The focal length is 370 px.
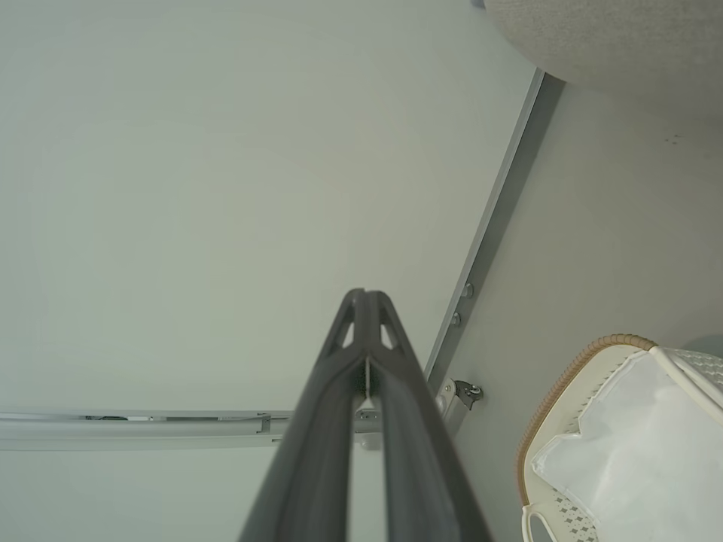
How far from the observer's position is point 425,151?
67.5cm

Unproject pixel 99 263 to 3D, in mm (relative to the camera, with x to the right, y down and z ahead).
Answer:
(-501, -15, 685)

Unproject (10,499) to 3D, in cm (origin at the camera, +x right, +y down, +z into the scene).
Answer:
(-66.4, 43.3, 64.8)

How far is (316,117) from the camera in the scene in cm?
62.0

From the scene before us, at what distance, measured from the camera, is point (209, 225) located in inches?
27.16

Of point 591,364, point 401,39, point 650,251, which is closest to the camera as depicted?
point 591,364

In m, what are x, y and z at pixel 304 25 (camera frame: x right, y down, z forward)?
(-0.087, -0.372, 0.551)

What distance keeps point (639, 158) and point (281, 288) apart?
0.660 metres

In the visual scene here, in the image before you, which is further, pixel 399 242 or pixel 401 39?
pixel 399 242

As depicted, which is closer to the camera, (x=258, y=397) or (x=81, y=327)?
(x=81, y=327)

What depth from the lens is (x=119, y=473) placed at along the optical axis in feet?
2.374

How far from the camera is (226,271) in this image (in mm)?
746

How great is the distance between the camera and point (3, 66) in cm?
50.4

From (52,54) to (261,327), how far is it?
59.5 cm

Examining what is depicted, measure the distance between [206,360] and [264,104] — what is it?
585 mm

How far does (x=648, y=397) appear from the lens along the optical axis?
416mm

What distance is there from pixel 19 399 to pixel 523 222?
1213 millimetres

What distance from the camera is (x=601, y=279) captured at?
0.578m

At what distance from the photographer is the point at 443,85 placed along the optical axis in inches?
24.39

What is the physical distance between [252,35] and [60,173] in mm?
393

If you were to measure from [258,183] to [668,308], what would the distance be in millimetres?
646

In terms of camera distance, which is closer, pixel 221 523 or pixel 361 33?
pixel 361 33

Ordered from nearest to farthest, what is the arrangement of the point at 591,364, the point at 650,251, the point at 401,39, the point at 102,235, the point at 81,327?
the point at 591,364, the point at 650,251, the point at 401,39, the point at 102,235, the point at 81,327
